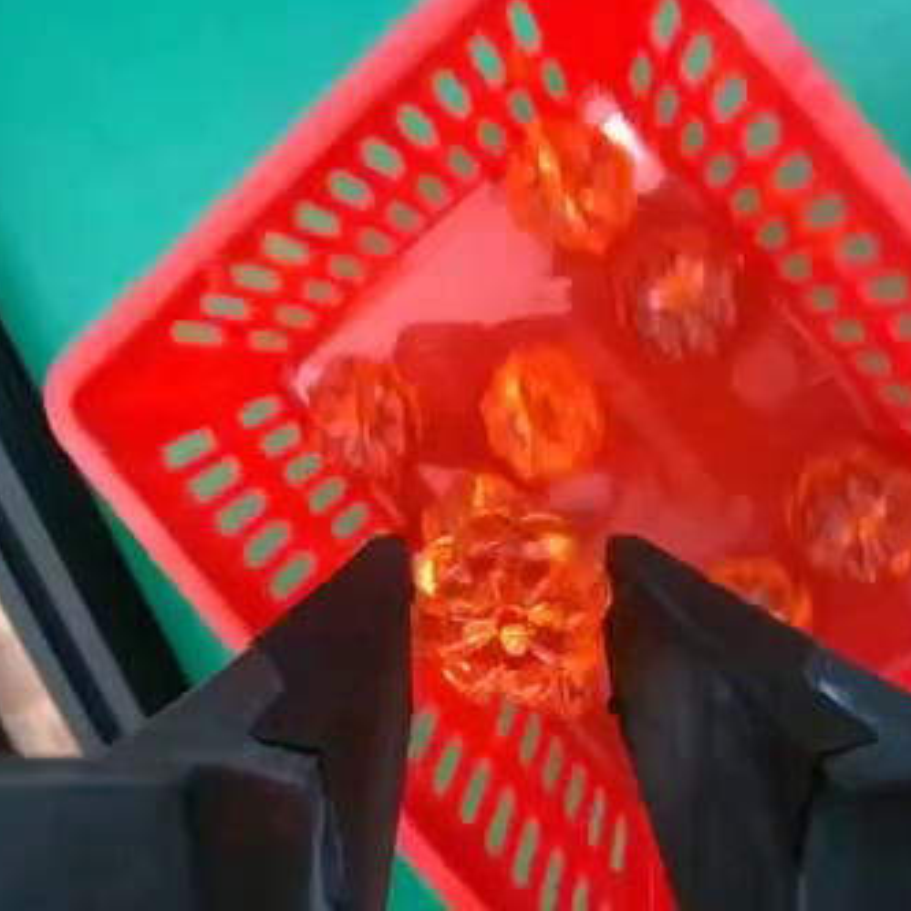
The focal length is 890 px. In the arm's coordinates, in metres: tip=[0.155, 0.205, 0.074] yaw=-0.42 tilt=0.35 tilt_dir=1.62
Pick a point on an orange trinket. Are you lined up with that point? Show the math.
Orange trinket: at (548, 406)
Where the gripper would land: (532, 517)
Offset right in the picture ≈ 0.004 m
Offset up in the picture ≈ 0.021 m
Picture right, in the arm's axes = (cos(yaw), sin(yaw)) = (cos(-0.42), sin(-0.42)) = (0.913, -0.408)
Picture up, in the arm's axes = (-sin(yaw), cos(yaw)) = (0.408, 0.913)
Move = offset right · picture right + offset up · picture up = 0.004 · (0.913, -0.408) + 0.021 · (0.408, 0.913) = (0.012, 0.018) m
New position = tip + move = (0.155, 0.205) + (0.012, 0.018) = (0.167, 0.223) m
Length of the move = √(0.012² + 0.018²) = 0.022 m
Lined up (within 0.02 m)? 0.022 ≥ 0.02, so no
